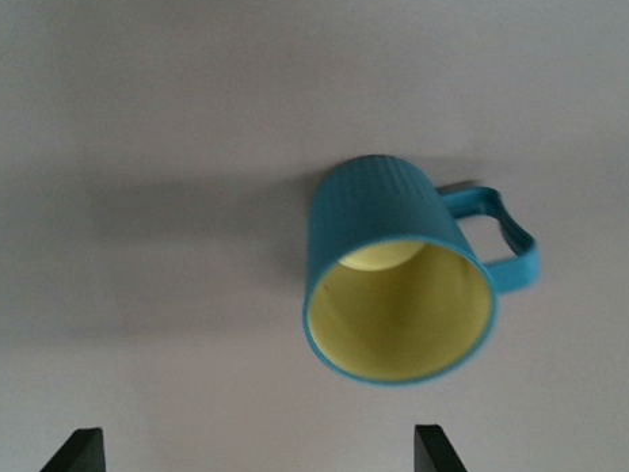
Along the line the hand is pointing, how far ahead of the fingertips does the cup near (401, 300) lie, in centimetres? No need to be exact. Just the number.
12
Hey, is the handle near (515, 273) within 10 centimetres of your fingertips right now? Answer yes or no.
no
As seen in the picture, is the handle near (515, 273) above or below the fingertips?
above
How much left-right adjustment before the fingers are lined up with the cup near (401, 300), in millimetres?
70 to the right
